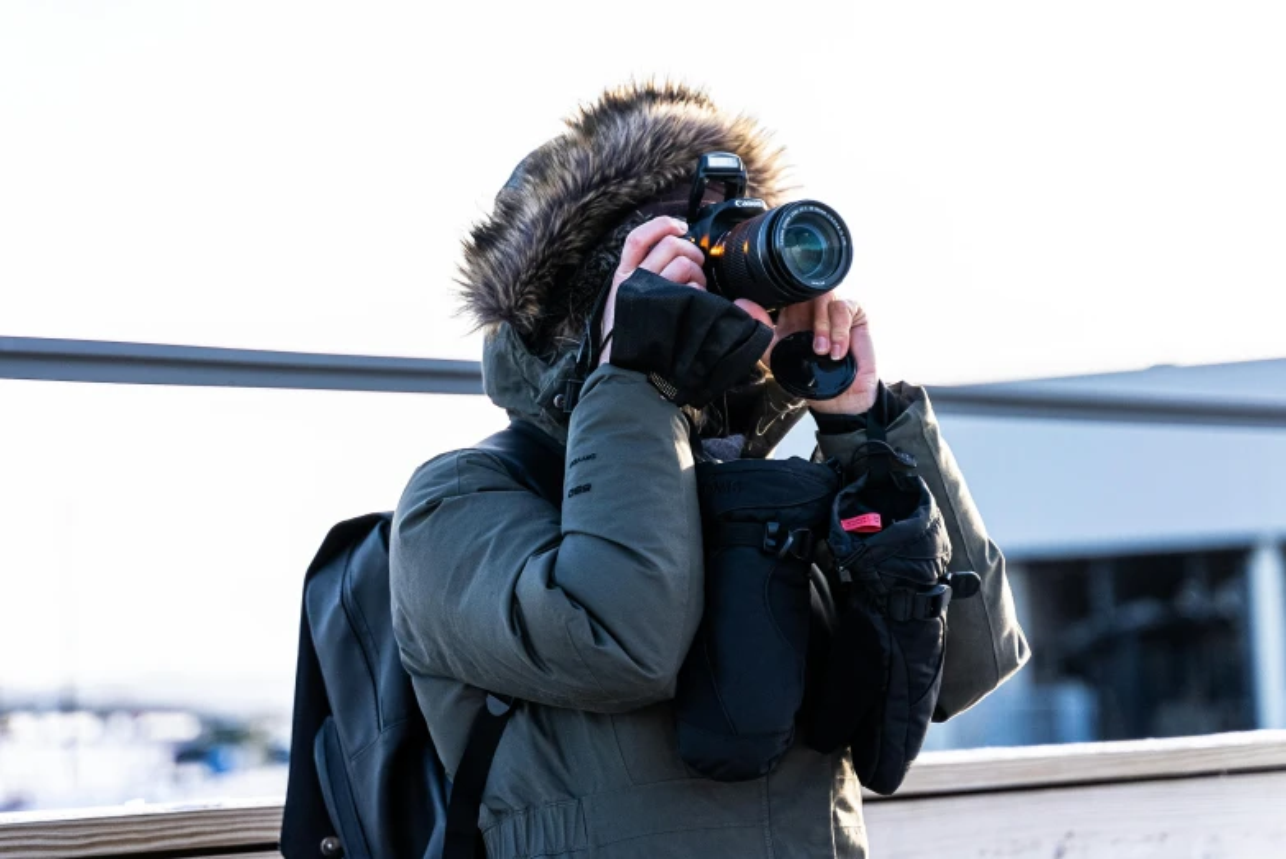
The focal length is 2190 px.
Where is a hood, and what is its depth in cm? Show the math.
Position in the image: (580, 220)
Endpoints: (485, 385), (698, 92)
Size in pixels = sqrt((698 - 485)^2 + (385 - 92)^2) = 362 px
Physical size: about 31.1 cm
Distance = focal length * physical size / size in pixels = 2190 * 31.1 / 362 = 188.1 cm
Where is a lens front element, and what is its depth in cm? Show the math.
Position in the image: (813, 245)
Endpoints: (790, 204), (835, 286)
Size in pixels = sqrt((835 - 790)^2 + (286 - 204)^2) = 94 px
Physical size: about 7.4 cm
Distance = focal length * physical size / size in pixels = 2190 * 7.4 / 94 = 172.4 cm
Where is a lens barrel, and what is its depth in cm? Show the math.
Position in the image: (782, 255)
Endpoints: (715, 273), (848, 237)
Size in pixels = sqrt((848 - 715)^2 + (273 - 237)^2) = 138 px
Physical size: about 10.8 cm
Distance = focal length * physical size / size in pixels = 2190 * 10.8 / 138 = 171.4 cm
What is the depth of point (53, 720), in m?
2.17
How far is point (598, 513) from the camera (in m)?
1.64
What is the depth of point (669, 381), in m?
1.69
